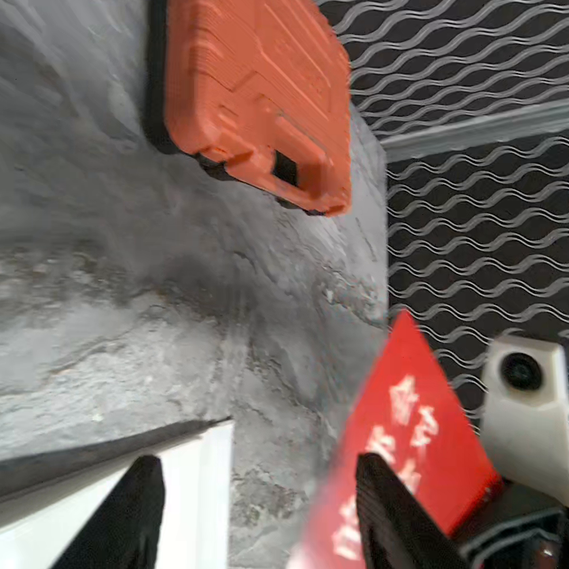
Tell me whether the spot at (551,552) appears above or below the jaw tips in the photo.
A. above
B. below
B
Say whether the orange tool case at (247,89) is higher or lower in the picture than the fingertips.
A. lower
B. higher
B
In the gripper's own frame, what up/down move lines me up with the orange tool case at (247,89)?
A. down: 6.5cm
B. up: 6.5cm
B
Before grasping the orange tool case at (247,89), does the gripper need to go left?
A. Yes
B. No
A
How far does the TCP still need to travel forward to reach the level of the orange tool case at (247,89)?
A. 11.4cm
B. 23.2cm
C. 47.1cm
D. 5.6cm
B
